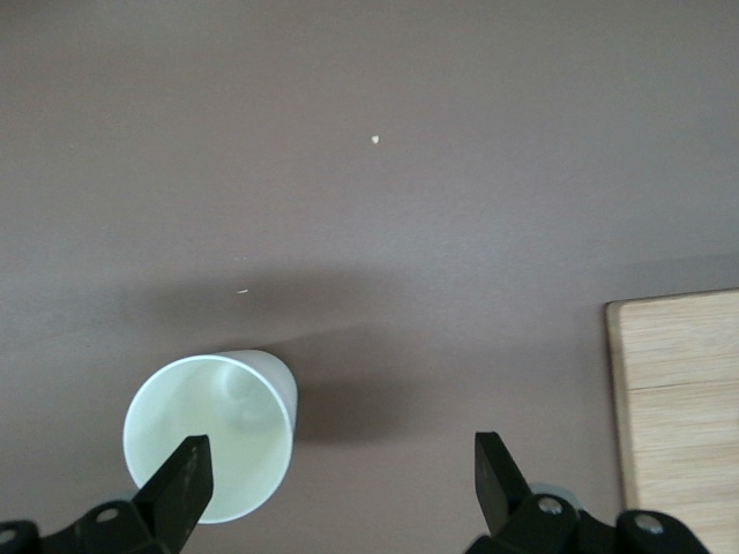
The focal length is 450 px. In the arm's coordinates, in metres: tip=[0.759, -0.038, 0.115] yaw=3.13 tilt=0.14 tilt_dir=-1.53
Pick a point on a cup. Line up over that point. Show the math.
Cup: at (232, 397)
Where the gripper would land: (355, 377)
Offset right in the image: about -0.077 m
Offset up in the image: about -0.011 m
Image right, in the arm's axes = (cos(yaw), sin(yaw)) = (cos(3.13), sin(3.13)) = (-1.000, 0.012)
Image up, in the arm's axes = (-sin(yaw), cos(yaw)) = (-0.012, -1.000)
Move = offset right * image right + offset up * image up = -0.077 * (-1.000, 0.012) + (-0.011) * (-0.012, -1.000) = (0.077, 0.010) m
Goal = tip + move = (0.759, -0.038) + (0.077, 0.010) = (0.836, -0.028) m
Distance to move = sqrt(0.077^2 + 0.010^2) = 0.078 m
Already lined up (within 0.02 m)? 0.078 >= 0.02, so no
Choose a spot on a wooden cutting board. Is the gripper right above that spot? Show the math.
Wooden cutting board: at (673, 343)
Where the gripper would land: (355, 377)
Offset right in the image: about 0.196 m
Offset up in the image: about 0.020 m
Image right, in the arm's axes = (cos(yaw), sin(yaw)) = (cos(3.13), sin(3.13)) = (-1.000, 0.012)
Image up, in the arm's axes = (-sin(yaw), cos(yaw)) = (-0.012, -1.000)
Move = offset right * image right + offset up * image up = 0.196 * (-1.000, 0.012) + 0.020 * (-0.012, -1.000) = (-0.196, -0.018) m
Goal = tip + move = (0.759, -0.038) + (-0.196, -0.018) = (0.563, -0.056) m
Distance to move = sqrt((-0.196)^2 + (-0.018)^2) = 0.197 m
Lined up (within 0.02 m)? 0.197 >= 0.02, so no
